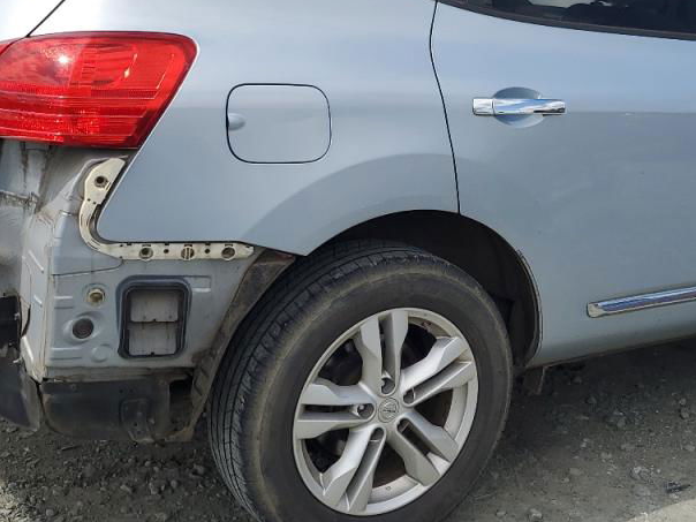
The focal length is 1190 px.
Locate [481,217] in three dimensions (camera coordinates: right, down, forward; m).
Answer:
(0.34, -0.11, 3.02)

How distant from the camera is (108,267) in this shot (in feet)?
8.77

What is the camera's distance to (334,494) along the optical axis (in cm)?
302

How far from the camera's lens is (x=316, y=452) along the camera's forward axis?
10.2ft

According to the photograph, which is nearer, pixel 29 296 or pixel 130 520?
pixel 29 296

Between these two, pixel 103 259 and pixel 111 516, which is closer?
pixel 103 259

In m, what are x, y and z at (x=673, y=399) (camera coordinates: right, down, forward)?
(1.16, 0.50, 4.15)

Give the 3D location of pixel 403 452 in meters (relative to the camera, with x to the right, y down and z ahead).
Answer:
(0.15, 0.49, 3.10)

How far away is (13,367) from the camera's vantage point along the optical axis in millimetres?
2894

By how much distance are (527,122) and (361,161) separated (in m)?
0.50

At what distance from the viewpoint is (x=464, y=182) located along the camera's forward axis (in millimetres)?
2959

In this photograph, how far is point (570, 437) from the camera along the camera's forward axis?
3878 millimetres

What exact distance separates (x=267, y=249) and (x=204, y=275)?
0.16 meters

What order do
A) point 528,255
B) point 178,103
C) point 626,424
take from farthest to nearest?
point 626,424 > point 528,255 > point 178,103

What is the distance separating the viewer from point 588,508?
3427 mm

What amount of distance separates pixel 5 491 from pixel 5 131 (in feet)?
4.15

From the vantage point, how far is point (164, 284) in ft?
8.92

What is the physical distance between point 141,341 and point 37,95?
59cm

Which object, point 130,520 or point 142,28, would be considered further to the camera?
point 130,520

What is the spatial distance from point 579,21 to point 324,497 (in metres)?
1.44

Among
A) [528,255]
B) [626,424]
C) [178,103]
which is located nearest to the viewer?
[178,103]

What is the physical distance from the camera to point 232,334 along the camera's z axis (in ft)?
9.41

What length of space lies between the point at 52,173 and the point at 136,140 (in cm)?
21
